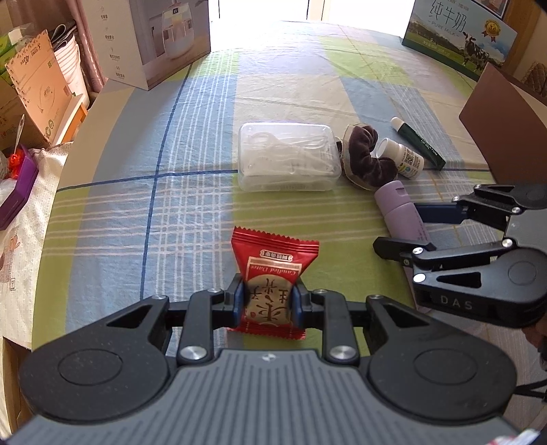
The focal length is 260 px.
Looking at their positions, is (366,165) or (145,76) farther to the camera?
(145,76)

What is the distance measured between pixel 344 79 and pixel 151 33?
262 millimetres

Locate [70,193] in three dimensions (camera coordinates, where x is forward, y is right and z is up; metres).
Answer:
(0.199, -0.199, 0.025)

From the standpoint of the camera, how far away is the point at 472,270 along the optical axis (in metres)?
0.100

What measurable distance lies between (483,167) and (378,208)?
0.690ft

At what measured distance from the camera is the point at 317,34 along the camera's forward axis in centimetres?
39.4

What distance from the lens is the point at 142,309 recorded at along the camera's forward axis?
0.272 feet

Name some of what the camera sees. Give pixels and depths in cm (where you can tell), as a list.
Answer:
- clear plastic box [289,161]
- milk carton box [458,38]
- brown board [503,123]
- red candied-date packet [272,274]: 13.0 cm

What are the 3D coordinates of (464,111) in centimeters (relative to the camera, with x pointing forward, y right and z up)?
(28.1, 30.3, 16.4)

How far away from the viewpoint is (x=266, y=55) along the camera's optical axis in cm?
32.9

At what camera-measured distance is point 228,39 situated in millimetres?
359

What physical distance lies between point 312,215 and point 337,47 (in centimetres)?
35.2

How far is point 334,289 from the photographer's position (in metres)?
0.173

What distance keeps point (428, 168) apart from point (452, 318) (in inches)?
6.36

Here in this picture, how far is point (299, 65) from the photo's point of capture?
1.044 feet

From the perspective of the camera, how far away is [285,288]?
0.421 ft

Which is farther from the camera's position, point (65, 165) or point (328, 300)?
point (65, 165)

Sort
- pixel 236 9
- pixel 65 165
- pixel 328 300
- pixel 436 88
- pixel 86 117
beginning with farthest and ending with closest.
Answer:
pixel 236 9, pixel 436 88, pixel 86 117, pixel 65 165, pixel 328 300
